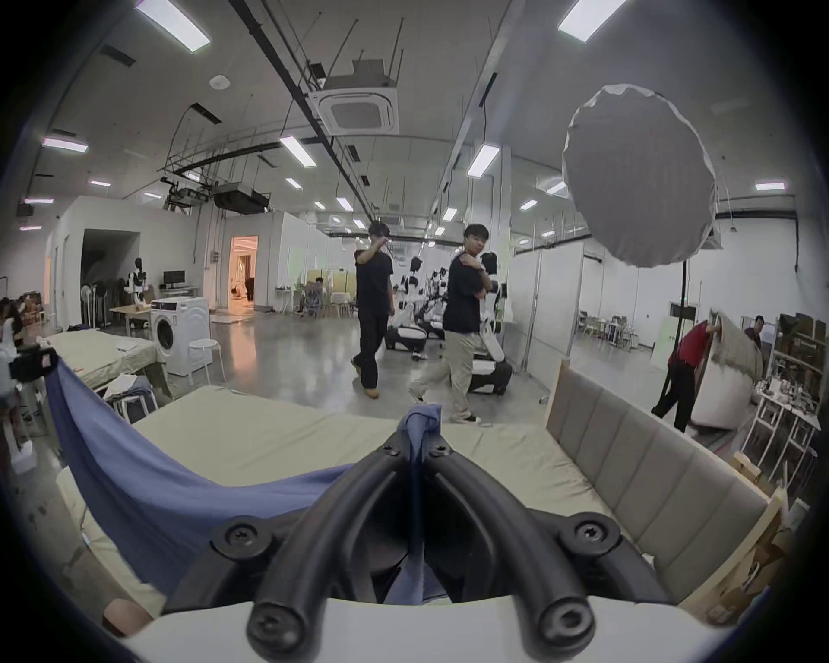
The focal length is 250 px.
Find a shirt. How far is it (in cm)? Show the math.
Position in the image: (462, 316)
Opposite edges: (460, 332), (467, 266)
Span in the image = √((467 - 460)² + (332 - 266)²) = 66 px
True span ≈ 53.1 cm
Depth = focal length · true span / span in the image = 250 · 53.1 / 66 = 201.1 cm
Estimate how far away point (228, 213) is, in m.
6.152
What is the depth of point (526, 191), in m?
6.440
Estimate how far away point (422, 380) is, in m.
2.810
